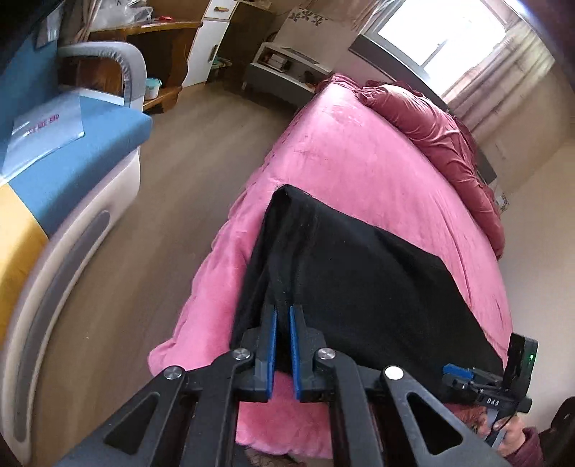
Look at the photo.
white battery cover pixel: Not found
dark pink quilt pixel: (442, 136)
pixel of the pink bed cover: (352, 151)
